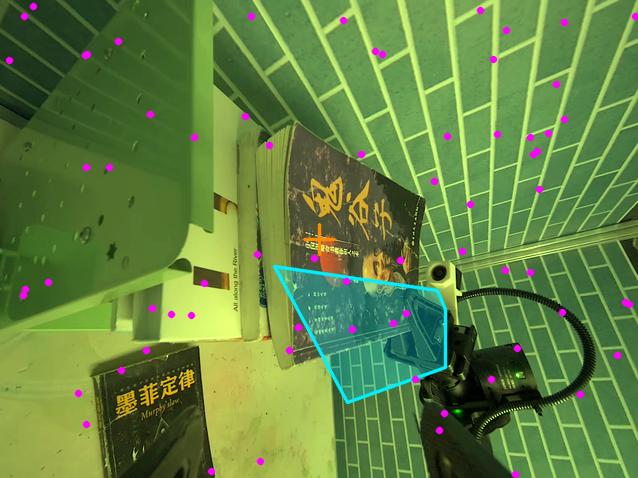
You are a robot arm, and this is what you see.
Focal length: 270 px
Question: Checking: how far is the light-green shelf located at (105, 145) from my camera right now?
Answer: ~16.5 centimeters.

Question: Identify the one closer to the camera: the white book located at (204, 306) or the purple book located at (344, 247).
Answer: The white book.

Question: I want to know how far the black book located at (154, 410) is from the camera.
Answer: ~37.5 centimeters.

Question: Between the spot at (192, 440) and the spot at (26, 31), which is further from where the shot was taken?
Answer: The spot at (26, 31).

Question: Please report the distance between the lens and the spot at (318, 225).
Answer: ~20.7 centimeters.

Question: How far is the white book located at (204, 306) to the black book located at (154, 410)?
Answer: ~34.8 centimeters.

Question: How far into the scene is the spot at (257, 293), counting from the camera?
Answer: ~17.7 centimeters.

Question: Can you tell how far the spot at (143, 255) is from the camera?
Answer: ~11.8 centimeters.

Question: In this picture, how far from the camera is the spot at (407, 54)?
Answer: ~33.2 centimeters.

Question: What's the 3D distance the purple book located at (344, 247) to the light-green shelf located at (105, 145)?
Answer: ~17.9 centimeters.

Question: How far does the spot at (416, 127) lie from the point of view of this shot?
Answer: ~42.1 centimeters.

